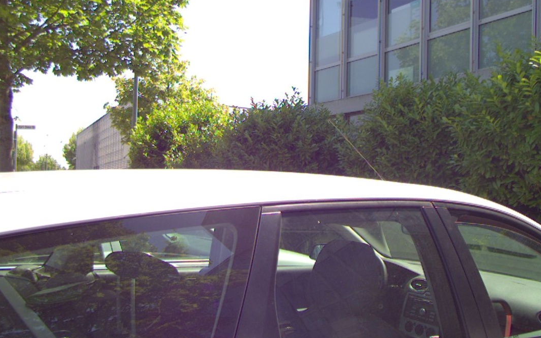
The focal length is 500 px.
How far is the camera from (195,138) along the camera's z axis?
38.5ft

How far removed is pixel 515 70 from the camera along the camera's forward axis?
221 inches

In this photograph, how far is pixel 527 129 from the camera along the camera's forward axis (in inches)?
206

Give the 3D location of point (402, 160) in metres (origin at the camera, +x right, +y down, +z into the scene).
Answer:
(1.86, -0.11, 7.28)

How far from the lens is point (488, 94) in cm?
575

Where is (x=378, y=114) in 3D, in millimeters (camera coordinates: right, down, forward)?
(1711, -833, 8195)

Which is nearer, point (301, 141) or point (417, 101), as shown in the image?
point (417, 101)

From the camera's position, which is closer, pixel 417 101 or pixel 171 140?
pixel 417 101

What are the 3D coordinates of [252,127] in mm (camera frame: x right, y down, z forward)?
(-362, -765, 9566)

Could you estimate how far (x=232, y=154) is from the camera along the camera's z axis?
9425 mm

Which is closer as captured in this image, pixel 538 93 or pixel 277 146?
pixel 538 93

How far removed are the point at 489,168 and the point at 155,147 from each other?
344 inches

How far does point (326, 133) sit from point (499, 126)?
4.11 m

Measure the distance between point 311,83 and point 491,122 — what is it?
29.6 ft

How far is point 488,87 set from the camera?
5.78m

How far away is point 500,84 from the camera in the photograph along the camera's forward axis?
219 inches

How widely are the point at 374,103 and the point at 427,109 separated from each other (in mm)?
1167

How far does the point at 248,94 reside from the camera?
10104 millimetres

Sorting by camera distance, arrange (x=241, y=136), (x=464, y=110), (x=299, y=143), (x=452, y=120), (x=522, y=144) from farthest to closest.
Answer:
1. (x=241, y=136)
2. (x=299, y=143)
3. (x=452, y=120)
4. (x=464, y=110)
5. (x=522, y=144)

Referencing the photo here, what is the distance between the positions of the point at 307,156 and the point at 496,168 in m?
3.79

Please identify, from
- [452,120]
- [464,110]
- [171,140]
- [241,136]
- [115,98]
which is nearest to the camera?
[464,110]

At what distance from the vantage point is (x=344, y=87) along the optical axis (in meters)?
13.3

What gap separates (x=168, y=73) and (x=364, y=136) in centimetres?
1273
